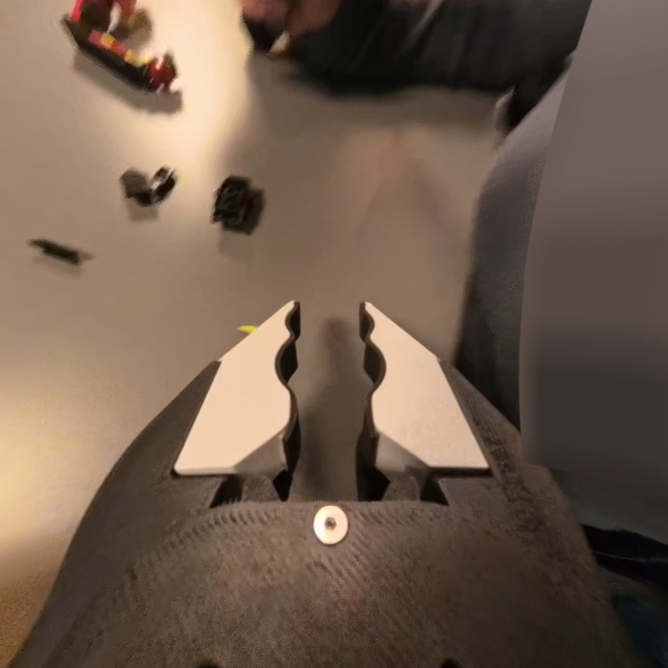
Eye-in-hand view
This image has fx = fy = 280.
Operator: How far off is the grey table at column 325, row 224 from whoever took this picture?
Robot: Roughly 21.8 centimeters.
Operator: Give the depth of the point at column 358, row 12 relative to the camera.
Robot: Close to 21.1 centimeters.
Operator: Quick sanity check: the model at column 122, row 57 more than 40 centimeters out from the camera? Write 1 for yes and 0 for no.
Robot: 0
Operator: Check: the point at column 209, row 227 nearer than 8 centimeters to camera? Write 1 for yes and 0 for no.
Robot: 0
Operator: What's the camera depth reading for the point at column 342, row 343?
Robot: Roughly 19.4 centimeters from the viewpoint.
Operator: Relative to the camera, is the point at column 462, row 158 nearer than the point at column 82, row 461? Write 1 for yes and 0 for no.
Robot: 0
Operator: Next: the point at column 214, row 444 or the point at column 260, row 253, which is closer to the camera?
Robot: The point at column 214, row 444 is closer.
Operator: Could you work out the distance between the point at column 209, row 227 and the grey table at column 325, row 224?
Robot: Estimated: 8.4 centimeters.
